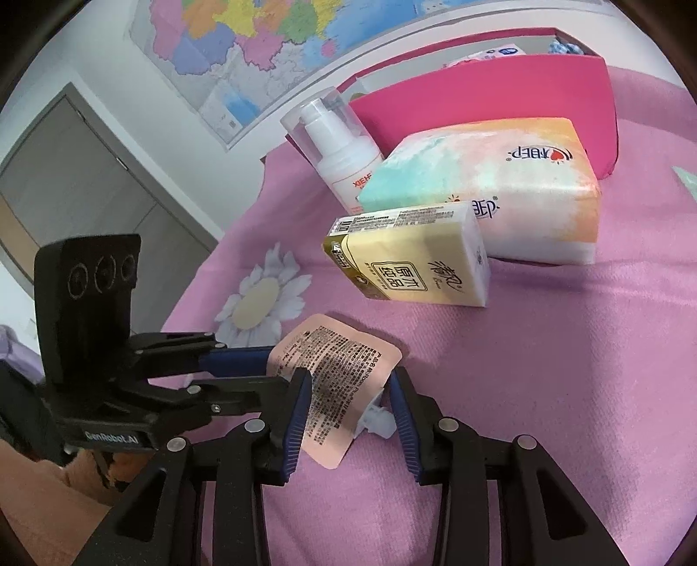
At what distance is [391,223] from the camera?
0.367 ft

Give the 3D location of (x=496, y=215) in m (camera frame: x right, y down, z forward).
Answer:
(0.065, -0.041, 0.103)

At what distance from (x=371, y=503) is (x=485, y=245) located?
13.4 centimetres

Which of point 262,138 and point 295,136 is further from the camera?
point 262,138

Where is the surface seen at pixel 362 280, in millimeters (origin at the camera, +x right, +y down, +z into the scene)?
(6, -14, 143)

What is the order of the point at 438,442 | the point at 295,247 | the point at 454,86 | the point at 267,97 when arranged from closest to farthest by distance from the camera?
the point at 438,442 → the point at 454,86 → the point at 295,247 → the point at 267,97

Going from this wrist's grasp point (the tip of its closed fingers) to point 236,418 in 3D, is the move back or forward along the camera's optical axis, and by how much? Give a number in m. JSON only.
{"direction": "forward", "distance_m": 0.043}

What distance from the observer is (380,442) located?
112 mm

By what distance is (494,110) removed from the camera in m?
0.12

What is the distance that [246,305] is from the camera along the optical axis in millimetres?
259

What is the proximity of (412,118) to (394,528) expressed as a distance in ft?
0.79

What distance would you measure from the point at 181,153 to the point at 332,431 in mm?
1151

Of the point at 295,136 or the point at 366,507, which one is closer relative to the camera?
the point at 366,507

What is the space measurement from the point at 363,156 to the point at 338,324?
0.344 feet

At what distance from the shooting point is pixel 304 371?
0.11 metres

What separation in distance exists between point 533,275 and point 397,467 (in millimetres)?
110

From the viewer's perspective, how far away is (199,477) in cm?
6.2

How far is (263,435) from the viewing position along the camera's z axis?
73 millimetres

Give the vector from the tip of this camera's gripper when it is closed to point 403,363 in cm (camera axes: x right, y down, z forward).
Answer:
(2.5, -0.8, 0.2)

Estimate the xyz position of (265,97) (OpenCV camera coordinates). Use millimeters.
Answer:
(-176, -435, 410)

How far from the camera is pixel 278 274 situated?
257mm

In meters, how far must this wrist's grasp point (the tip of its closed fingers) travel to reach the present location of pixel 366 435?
0.03

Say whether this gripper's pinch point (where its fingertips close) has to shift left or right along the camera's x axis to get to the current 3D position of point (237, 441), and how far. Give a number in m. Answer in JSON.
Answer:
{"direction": "left", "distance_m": 0.035}

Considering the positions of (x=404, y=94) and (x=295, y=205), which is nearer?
(x=404, y=94)

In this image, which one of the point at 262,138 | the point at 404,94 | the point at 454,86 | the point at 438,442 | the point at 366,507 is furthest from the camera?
the point at 262,138

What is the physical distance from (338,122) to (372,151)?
0.03 m

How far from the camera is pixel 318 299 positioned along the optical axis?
0.654 ft
